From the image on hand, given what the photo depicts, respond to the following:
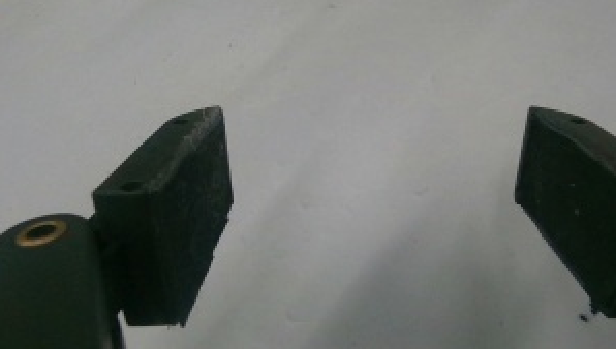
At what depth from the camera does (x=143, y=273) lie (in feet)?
0.262

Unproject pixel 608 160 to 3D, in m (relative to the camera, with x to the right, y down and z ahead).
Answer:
(0.054, -0.003, 0.076)

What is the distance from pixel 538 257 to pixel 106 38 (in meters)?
0.248

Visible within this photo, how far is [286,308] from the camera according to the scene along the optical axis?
0.130 metres

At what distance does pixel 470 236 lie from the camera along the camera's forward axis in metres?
0.121

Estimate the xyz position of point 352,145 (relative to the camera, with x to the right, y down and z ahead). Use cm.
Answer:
(1.6, -1.0, 15.4)

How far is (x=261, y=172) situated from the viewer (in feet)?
0.532

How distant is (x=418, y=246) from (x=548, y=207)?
0.134ft

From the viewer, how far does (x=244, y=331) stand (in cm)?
13.0

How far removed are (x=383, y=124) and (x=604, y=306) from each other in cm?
9.2

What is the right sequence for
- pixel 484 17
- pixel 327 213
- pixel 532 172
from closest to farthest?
pixel 532 172 < pixel 327 213 < pixel 484 17

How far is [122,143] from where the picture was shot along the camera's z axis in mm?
200

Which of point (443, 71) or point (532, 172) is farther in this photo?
point (443, 71)

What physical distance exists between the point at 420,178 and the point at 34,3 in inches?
12.42

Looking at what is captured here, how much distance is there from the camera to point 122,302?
81mm

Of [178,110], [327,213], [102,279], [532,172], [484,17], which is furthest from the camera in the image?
[178,110]

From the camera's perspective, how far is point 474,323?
108 millimetres

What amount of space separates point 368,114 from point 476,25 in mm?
55

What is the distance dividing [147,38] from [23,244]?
0.193 metres

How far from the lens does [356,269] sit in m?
0.128

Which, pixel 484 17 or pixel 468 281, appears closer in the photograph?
pixel 468 281

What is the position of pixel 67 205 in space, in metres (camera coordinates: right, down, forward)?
(-0.096, 0.012, 0.190)
